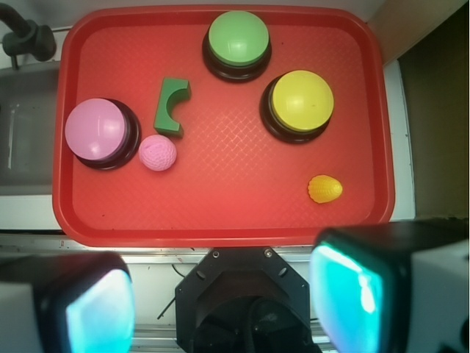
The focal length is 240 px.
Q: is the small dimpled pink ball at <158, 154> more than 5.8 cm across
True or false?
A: false
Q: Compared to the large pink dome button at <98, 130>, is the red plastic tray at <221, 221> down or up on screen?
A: down
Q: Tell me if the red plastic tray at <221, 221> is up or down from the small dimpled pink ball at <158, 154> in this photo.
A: down
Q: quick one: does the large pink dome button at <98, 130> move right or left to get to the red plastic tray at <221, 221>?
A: right
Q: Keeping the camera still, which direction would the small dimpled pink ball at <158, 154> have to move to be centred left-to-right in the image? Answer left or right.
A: right
